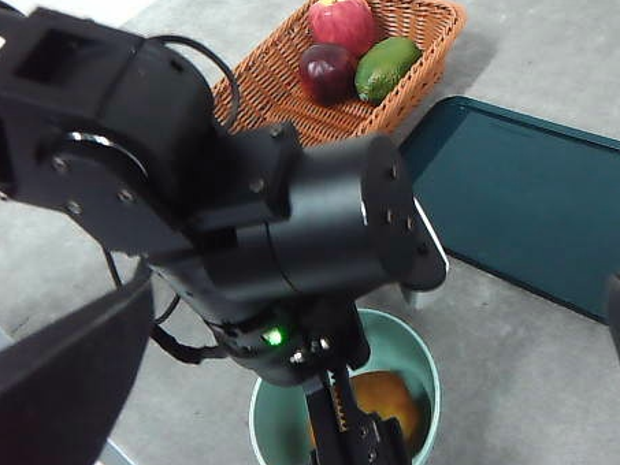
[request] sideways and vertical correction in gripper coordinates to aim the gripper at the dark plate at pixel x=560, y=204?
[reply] Right 0.147 m and down 0.153 m.
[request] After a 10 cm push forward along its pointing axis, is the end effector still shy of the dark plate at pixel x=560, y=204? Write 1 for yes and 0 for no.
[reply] 1
